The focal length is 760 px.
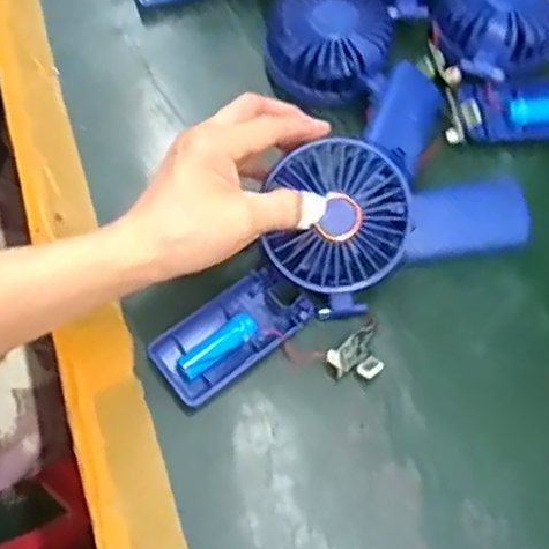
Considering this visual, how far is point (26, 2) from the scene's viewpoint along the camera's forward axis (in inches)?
21.77

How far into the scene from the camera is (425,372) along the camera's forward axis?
450 millimetres

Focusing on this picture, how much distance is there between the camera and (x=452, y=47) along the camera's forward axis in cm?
53.3

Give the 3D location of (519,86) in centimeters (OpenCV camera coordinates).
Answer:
(16.9, -13.2, 53.2)

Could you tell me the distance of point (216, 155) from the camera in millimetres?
385

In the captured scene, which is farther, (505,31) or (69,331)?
(505,31)

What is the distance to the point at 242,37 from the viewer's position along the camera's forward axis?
574 millimetres

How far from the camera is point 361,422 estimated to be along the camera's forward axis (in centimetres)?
43.7

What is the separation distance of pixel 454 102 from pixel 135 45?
0.24 m

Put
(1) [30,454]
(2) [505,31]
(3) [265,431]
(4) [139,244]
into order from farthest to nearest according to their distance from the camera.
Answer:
(1) [30,454]
(2) [505,31]
(3) [265,431]
(4) [139,244]

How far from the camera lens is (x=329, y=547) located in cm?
40.8

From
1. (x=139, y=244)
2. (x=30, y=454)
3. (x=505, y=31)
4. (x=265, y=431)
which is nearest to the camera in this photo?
(x=139, y=244)

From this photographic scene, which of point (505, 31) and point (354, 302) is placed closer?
point (354, 302)

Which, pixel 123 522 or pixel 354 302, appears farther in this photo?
pixel 354 302

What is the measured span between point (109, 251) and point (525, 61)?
323mm

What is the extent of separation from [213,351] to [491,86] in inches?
10.53

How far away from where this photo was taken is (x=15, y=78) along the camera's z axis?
1.730 ft

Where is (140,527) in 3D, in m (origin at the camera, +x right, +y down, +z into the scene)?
(-0.071, 0.132, 0.404)

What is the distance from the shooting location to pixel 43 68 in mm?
535

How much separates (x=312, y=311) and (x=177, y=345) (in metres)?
0.08

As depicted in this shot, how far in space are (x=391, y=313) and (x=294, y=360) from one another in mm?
66

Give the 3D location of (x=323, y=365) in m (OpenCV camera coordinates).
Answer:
(0.027, 0.052, 0.445)
